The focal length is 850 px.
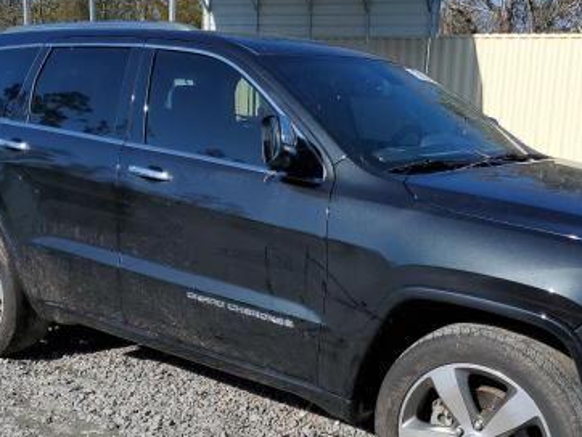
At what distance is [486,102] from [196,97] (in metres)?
12.1

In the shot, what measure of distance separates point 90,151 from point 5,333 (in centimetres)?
134

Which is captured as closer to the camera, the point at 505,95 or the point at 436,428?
the point at 436,428

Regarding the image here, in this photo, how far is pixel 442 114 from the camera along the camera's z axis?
14.0 ft

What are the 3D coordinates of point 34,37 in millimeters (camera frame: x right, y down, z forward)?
(-1424, -1002, 4947)

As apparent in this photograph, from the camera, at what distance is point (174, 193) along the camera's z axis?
155 inches

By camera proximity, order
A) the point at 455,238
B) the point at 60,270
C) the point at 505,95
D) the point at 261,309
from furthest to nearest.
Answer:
the point at 505,95, the point at 60,270, the point at 261,309, the point at 455,238

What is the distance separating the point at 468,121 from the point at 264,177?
4.39 ft

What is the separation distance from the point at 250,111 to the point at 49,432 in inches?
72.2

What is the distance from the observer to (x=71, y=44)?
4693 millimetres

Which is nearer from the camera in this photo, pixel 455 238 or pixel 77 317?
pixel 455 238

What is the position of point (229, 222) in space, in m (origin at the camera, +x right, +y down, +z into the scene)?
(-0.27, 0.02, 3.72)

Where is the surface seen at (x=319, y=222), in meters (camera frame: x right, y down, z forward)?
(0.11, 0.02, 3.43)

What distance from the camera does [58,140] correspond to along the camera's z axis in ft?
14.7

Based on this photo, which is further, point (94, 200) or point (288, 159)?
point (94, 200)

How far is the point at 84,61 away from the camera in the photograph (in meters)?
4.59

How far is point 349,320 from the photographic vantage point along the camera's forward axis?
3.36 m

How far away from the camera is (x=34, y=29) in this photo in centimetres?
499

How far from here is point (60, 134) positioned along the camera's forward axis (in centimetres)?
451

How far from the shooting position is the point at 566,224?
2.94 meters

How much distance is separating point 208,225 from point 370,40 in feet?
44.8

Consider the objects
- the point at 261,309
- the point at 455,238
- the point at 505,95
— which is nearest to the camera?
the point at 455,238

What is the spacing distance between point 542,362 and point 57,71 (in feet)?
10.1
